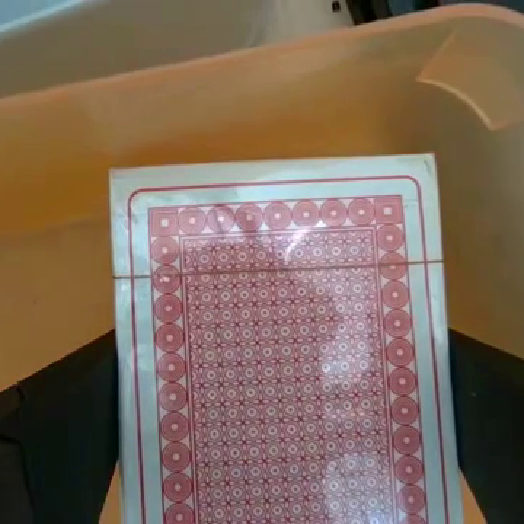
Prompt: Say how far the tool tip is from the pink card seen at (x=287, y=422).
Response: ~0.9 in

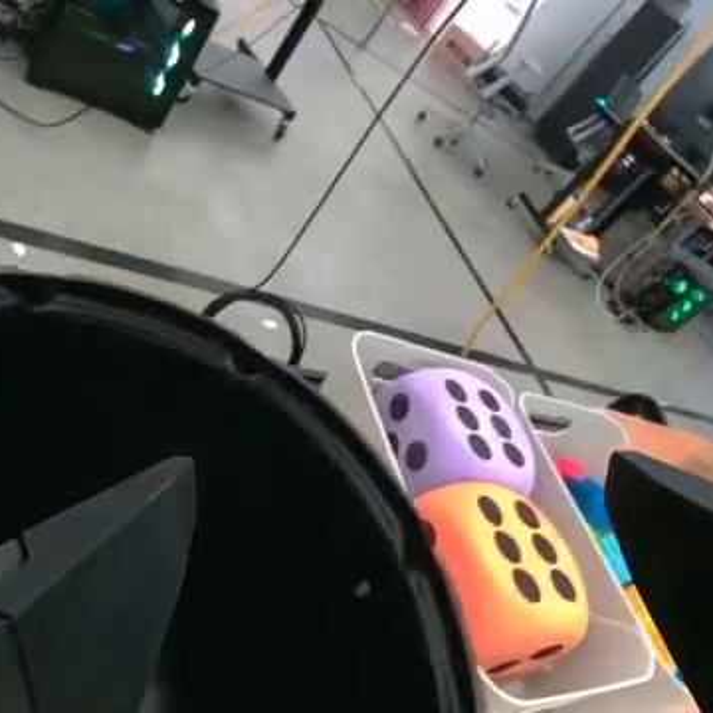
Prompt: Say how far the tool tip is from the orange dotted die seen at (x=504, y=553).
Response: ~8.0 in

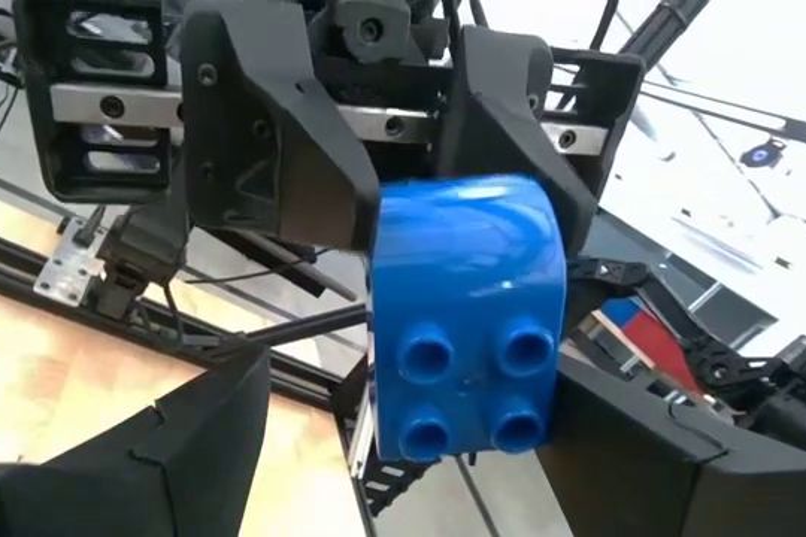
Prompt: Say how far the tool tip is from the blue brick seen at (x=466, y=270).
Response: ~1.5 in

